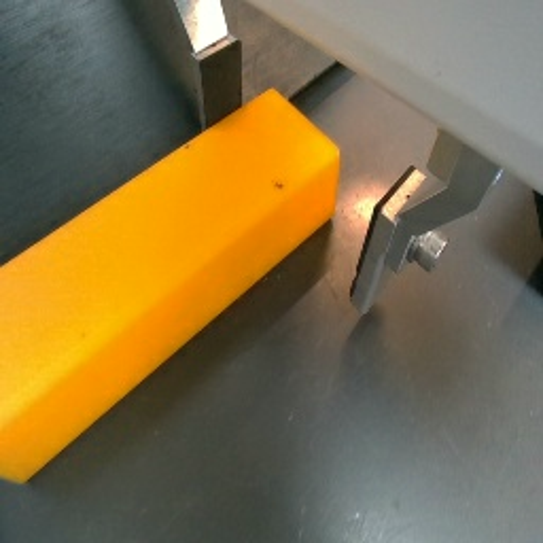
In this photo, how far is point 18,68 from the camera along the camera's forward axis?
0.460 feet

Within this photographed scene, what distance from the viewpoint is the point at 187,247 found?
11.9 centimetres

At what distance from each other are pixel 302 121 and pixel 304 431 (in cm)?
9.5

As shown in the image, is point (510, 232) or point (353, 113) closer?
point (510, 232)

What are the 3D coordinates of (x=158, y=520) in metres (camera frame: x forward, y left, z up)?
(0.108, 0.035, -0.061)

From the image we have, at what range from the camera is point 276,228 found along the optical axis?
0.443ft

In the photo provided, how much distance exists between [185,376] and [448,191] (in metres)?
0.10

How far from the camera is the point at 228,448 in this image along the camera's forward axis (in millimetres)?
118

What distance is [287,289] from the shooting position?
146 mm

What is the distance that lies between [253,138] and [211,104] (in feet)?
0.07

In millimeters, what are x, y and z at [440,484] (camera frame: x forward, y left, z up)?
(109, -58, -52)

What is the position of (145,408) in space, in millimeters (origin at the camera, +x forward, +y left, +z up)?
(126, 45, -38)

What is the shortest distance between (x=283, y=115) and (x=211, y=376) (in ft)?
0.29

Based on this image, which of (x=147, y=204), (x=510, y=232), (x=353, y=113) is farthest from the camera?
(x=353, y=113)

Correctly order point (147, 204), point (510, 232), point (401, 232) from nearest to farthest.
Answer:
point (401, 232)
point (147, 204)
point (510, 232)

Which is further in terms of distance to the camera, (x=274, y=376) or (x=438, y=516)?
(x=274, y=376)

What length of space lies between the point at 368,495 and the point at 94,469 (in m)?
0.10

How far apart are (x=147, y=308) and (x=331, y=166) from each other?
0.278ft

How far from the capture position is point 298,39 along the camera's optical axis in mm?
195

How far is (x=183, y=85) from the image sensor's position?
0.17 m

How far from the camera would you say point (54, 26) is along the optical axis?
146mm

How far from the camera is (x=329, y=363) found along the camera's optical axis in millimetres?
130

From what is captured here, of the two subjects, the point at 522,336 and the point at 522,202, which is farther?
the point at 522,202
